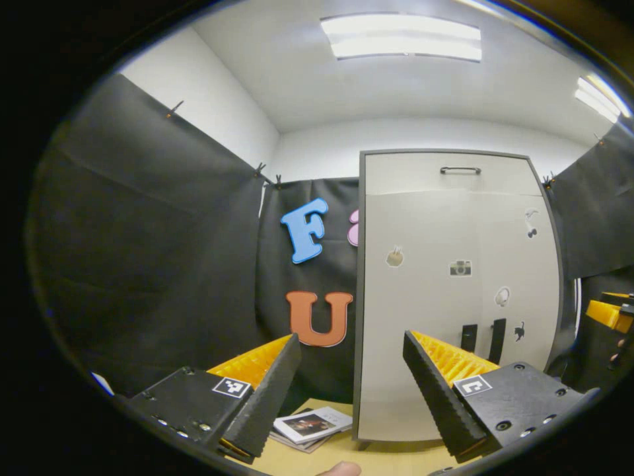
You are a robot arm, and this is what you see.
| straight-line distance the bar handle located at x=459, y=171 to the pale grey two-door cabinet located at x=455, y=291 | 0.339 meters |
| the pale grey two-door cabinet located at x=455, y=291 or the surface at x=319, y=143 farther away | The surface at x=319, y=143 |
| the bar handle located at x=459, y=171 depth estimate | 0.422 meters |
